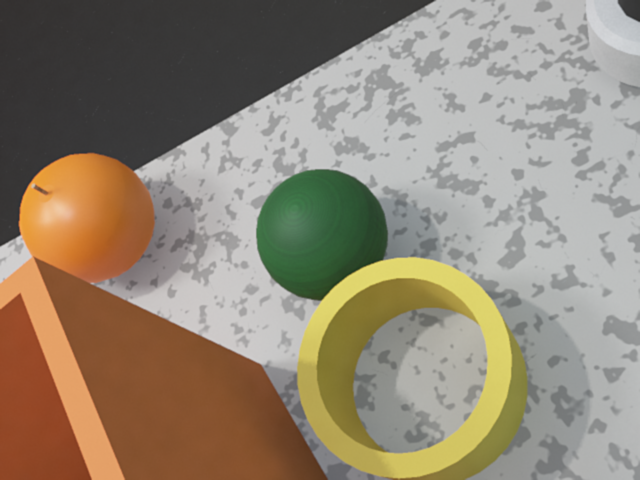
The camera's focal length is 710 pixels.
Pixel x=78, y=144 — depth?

1.416 m

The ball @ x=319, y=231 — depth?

0.328 m

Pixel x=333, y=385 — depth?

0.335 m

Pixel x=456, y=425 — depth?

0.334 m

